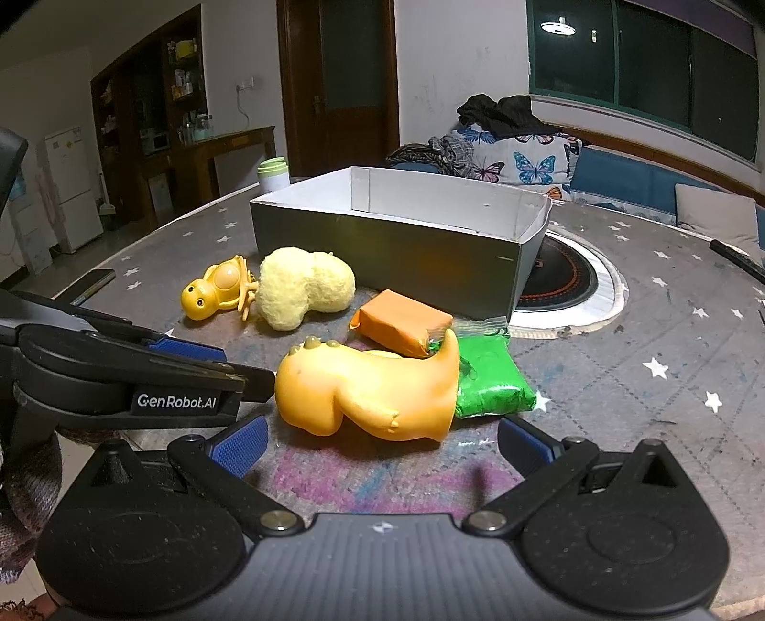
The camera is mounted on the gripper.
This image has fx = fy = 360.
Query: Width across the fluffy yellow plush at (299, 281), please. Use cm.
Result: 5.3 cm.
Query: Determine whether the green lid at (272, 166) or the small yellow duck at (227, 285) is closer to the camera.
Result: The small yellow duck.
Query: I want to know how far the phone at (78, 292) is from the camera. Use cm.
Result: 35.4 cm.
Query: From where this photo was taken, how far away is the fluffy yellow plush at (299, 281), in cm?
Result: 25.9 cm.
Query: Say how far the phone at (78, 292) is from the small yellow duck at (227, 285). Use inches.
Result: 11.4 in.
